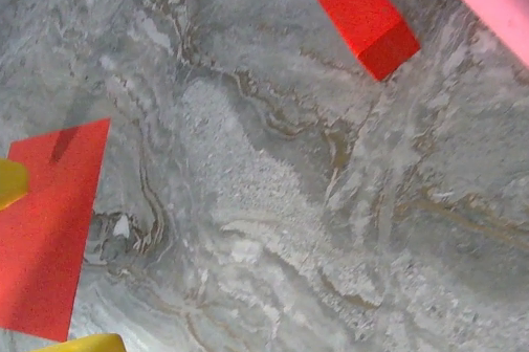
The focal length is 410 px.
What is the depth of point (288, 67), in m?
0.271
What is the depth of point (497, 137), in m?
0.192
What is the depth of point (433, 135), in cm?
20.8
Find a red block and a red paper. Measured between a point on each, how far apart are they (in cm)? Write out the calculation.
Red block: pixel (371, 25), depth ≈ 20.7 cm
Red paper: pixel (38, 235), depth ≈ 39.2 cm
Offset in the image plane ≈ 32.5 cm
Depth offset = 39.2 - 20.7 = 18.5 cm
Distance = √(offset in the image plane² + depth offset²) = √(32.5² + 18.5²) = 37.4 cm
